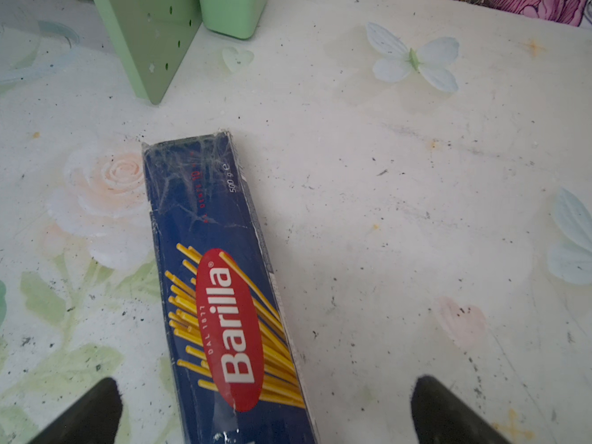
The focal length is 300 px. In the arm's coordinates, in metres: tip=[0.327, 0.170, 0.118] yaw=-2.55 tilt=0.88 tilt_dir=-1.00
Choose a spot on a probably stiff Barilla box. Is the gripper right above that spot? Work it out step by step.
Probably stiff Barilla box: at (244, 410)
Where the gripper would land: (259, 380)
Offset right in the image ~ -0.008 m
Offset up in the image ~ -0.013 m
Image right, in the arm's axes = (cos(yaw), sin(yaw)) = (cos(-2.55), sin(-2.55)) = (-0.830, -0.558)
Image up, in the arm's axes = (-sin(yaw), cos(yaw)) = (0.558, -0.830)
Move = offset right * image right + offset up * image up = -0.008 * (-0.830, -0.558) + (-0.013) * (0.558, -0.830) = (-0.001, 0.015) m
Goal = tip + move = (0.327, 0.170) + (-0.001, 0.015) = (0.326, 0.185) m
Distance to move = sqrt((-0.001)**2 + 0.015**2) = 0.015 m
Lined up (within 0.02 m)? 0.015 < 0.02, so yes
